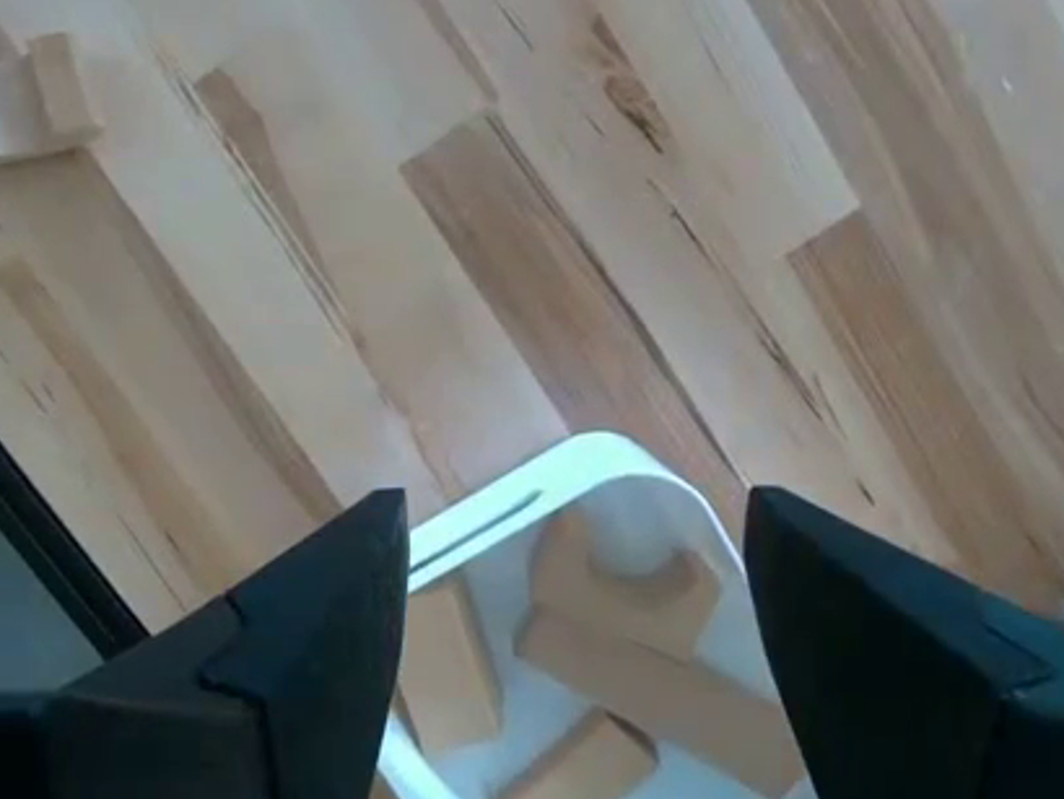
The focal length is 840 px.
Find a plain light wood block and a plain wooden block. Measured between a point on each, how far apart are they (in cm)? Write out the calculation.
Plain light wood block: pixel (655, 608), depth ≈ 30.0 cm
Plain wooden block: pixel (694, 712), depth ≈ 31.8 cm
Difference across the image ≈ 4.8 cm
Depth difference = 31.8 − 30.0 = 1.8 cm
Total distance = √(difference across the image² + depth difference²) = √(4.8² + 1.8²) = 5.1 cm
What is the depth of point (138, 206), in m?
0.300
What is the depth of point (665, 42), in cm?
29.1
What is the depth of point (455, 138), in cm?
29.6
